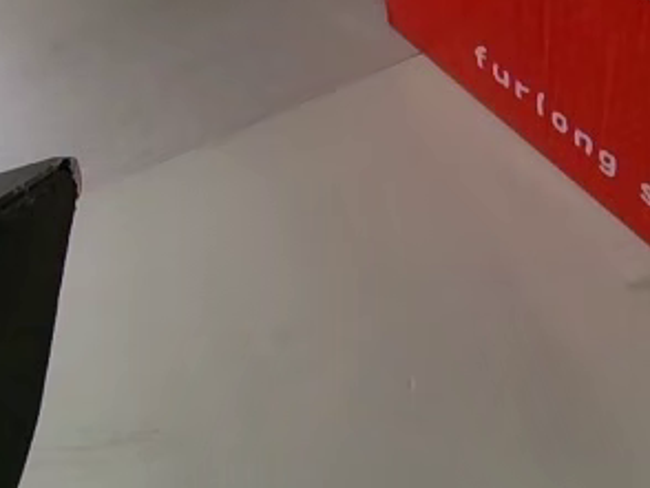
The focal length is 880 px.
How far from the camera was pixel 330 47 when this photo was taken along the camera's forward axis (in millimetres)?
280

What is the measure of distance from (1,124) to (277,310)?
0.392 feet

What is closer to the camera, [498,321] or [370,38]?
[498,321]

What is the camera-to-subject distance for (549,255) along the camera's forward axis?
0.22 meters

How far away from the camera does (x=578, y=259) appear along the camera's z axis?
22.1 centimetres

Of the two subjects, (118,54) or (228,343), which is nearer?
(228,343)

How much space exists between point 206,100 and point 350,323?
95mm

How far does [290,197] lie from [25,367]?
164mm

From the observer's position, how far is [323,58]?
0.28 metres

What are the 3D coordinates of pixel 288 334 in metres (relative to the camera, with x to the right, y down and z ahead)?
(-0.009, 0.022, 0.218)

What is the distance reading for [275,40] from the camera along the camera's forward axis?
28.5cm

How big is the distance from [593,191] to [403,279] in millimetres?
57

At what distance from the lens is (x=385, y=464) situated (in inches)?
7.59

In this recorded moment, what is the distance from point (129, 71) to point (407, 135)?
9.7 cm

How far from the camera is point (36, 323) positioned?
3.49 inches

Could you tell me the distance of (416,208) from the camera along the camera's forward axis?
0.24 m

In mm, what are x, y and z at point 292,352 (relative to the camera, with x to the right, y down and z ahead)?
(-8, 26, 214)

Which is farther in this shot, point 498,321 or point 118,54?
point 118,54

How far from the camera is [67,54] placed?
0.961 ft

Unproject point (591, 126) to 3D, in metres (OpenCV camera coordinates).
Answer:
(0.067, -0.030, 0.220)

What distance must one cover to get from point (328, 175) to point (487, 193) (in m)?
0.04
